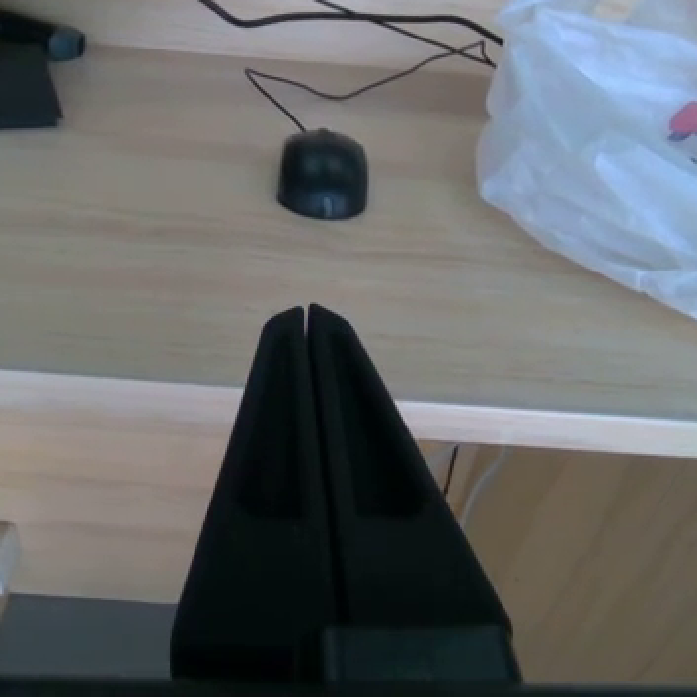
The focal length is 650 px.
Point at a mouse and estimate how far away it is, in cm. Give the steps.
Pixel: (324, 180)
Opposite edges: (280, 170), (369, 179)
Span in pixels = √((369 - 280)² + (179 - 170)²) = 89 px
True span ≈ 5.1 cm
Distance = focal length × true span / span in pixels = 650 × 5.1 / 89 = 37.2 cm
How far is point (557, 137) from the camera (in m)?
0.318
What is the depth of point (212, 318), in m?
0.277
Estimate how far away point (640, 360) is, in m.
0.268
